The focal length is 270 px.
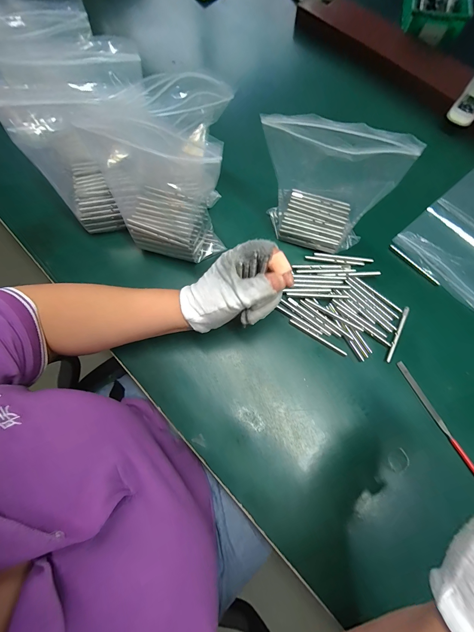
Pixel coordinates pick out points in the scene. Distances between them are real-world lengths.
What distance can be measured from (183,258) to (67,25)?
294mm

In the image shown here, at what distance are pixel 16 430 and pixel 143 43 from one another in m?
0.788

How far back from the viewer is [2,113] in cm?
27.4

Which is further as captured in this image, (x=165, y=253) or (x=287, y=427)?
(x=165, y=253)

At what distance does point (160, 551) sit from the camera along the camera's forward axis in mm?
223

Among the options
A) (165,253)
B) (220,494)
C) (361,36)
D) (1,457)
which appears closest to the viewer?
(1,457)

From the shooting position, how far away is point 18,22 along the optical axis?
301mm

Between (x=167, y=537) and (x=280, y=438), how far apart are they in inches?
5.51

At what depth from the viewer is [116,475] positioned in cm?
23.0

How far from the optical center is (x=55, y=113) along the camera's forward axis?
0.291 metres

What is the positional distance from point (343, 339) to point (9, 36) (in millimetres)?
510

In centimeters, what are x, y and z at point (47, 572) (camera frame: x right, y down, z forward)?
(-11.1, 15.0, 16.1)

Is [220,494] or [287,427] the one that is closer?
[287,427]

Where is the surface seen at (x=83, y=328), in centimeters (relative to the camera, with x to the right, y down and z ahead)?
(-16.4, 1.4, 29.3)

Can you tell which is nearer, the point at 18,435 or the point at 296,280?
the point at 18,435

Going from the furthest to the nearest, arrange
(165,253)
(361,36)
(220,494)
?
1. (361,36)
2. (220,494)
3. (165,253)

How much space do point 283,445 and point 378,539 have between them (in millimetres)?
125

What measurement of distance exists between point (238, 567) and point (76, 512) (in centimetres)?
33.1

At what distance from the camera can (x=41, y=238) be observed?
397 mm

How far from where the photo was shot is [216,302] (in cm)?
25.7

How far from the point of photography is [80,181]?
361 mm

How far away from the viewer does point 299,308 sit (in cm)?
35.0

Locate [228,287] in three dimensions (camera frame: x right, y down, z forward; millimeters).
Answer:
(-8, -26, 250)
